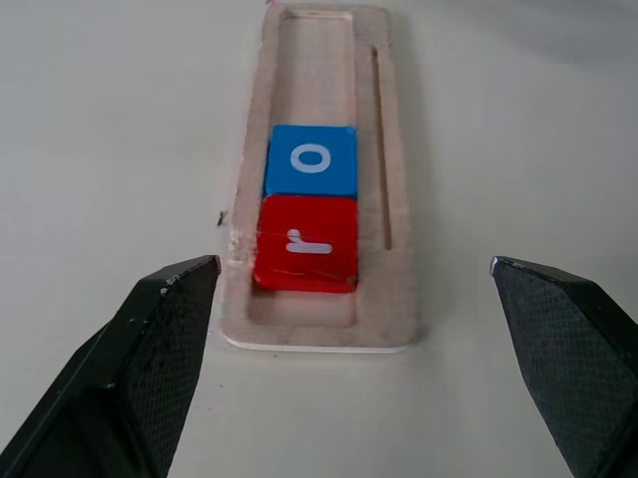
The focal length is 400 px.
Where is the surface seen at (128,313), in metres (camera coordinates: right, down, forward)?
(-0.033, 0.012, 0.066)

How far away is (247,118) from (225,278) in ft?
0.21

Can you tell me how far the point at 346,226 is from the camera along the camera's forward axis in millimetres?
129

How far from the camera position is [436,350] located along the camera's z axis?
116 mm

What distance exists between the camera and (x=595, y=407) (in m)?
0.06

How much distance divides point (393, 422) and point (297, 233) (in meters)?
0.06

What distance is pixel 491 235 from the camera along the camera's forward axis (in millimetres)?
132

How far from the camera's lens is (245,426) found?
104 mm

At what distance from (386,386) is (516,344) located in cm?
3.8

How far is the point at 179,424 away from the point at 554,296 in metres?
0.07

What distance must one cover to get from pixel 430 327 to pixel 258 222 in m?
0.06

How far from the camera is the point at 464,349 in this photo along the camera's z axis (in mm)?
115

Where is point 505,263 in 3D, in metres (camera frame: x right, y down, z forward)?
(0.044, 0.005, 0.094)

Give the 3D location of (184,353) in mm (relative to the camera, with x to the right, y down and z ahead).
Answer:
(-26, 21, 76)

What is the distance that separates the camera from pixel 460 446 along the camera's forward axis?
0.339 ft

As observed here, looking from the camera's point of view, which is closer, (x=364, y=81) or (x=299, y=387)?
(x=299, y=387)

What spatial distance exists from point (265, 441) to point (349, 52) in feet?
0.50

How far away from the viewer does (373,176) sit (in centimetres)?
14.2

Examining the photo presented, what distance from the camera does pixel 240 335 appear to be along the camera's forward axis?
0.378ft

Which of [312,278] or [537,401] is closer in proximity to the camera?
[537,401]

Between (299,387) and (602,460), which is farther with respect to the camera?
(299,387)

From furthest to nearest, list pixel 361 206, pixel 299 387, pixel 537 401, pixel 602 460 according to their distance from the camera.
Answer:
pixel 361 206 → pixel 299 387 → pixel 537 401 → pixel 602 460

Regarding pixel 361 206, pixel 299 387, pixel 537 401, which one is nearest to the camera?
pixel 537 401
